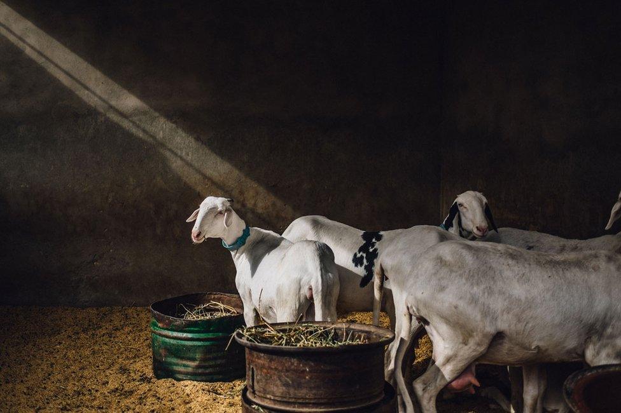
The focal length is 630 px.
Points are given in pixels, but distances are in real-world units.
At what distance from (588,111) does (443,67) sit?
11.0 feet

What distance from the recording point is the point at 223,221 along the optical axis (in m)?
5.66

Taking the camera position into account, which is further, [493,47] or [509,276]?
[493,47]

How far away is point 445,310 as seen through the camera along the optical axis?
3.87 m

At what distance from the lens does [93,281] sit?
8.80 meters

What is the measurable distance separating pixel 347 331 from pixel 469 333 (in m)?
0.74

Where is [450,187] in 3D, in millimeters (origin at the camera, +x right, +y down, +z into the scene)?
(1987, -275, 8938)

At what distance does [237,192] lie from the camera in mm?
8875

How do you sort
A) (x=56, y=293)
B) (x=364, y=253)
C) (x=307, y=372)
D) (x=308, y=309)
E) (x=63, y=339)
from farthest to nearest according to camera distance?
(x=56, y=293) > (x=63, y=339) > (x=364, y=253) > (x=308, y=309) > (x=307, y=372)

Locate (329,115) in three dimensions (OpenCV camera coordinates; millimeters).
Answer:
(278, -1298, 9031)

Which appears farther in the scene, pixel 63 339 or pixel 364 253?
pixel 63 339

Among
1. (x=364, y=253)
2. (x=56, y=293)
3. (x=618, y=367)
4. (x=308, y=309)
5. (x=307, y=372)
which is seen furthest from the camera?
(x=56, y=293)

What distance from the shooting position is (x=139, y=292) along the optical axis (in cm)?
885

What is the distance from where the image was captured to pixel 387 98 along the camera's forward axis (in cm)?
914

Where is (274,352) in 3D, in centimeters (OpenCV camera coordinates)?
(-19, 79, 340)

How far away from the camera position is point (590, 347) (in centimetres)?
379

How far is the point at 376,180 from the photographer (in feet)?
29.8

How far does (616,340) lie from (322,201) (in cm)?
557

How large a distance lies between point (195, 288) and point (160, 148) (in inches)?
79.5

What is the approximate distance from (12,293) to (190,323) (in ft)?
15.2

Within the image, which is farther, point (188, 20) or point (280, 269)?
point (188, 20)

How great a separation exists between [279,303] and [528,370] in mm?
1825

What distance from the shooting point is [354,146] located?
356 inches
